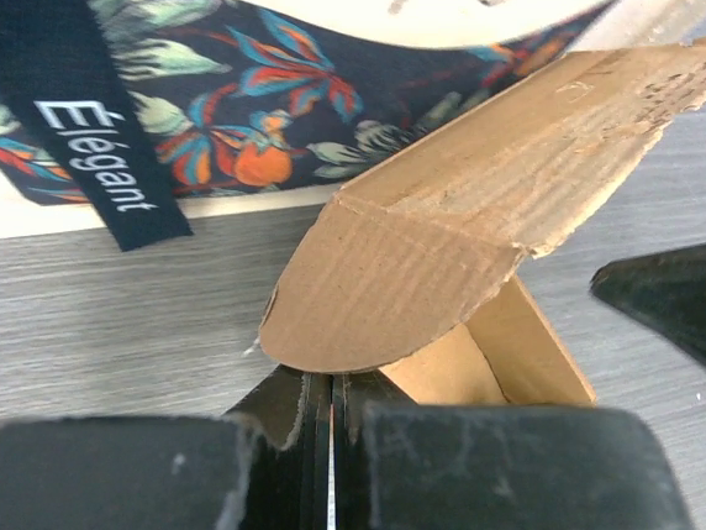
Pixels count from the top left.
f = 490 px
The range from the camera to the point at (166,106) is 169 mm.
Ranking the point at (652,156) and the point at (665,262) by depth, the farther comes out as the point at (652,156).
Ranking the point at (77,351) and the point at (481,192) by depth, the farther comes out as the point at (77,351).
